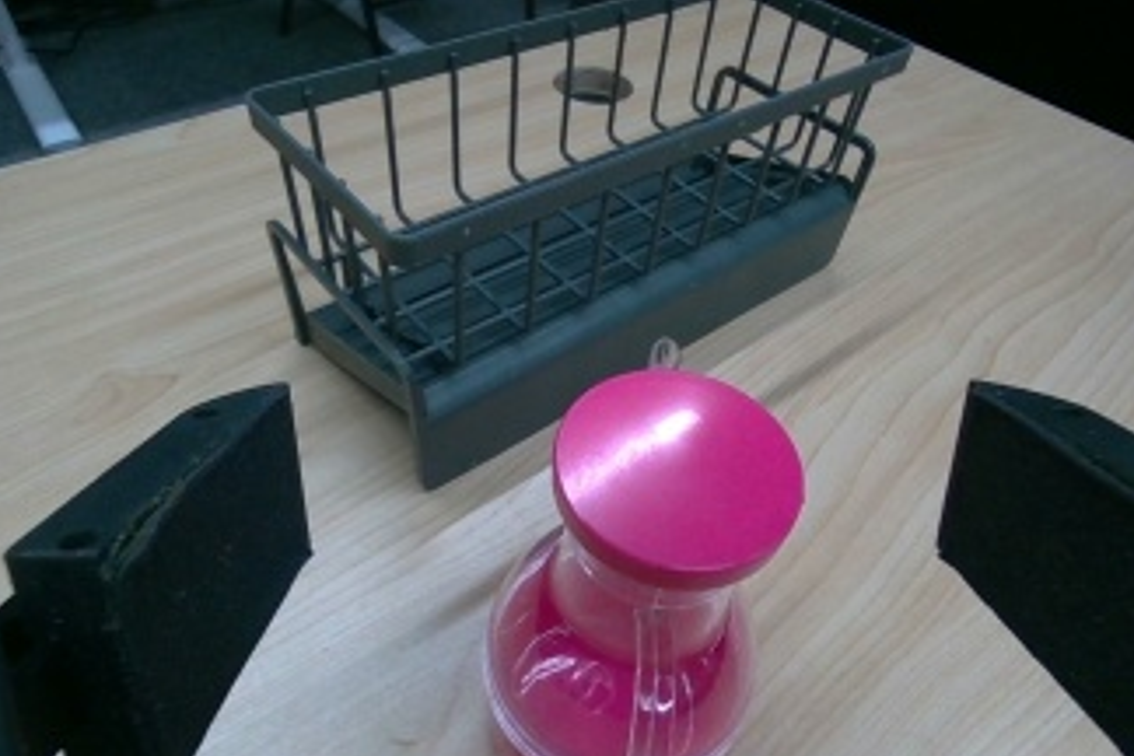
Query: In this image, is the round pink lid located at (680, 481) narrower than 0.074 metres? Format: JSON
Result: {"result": true}
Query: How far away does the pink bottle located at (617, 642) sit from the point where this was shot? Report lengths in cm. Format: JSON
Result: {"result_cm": 14.5}
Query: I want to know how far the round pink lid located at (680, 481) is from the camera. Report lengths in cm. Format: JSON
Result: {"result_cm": 12.6}
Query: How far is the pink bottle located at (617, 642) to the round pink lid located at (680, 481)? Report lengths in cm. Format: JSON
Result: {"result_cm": 3.8}
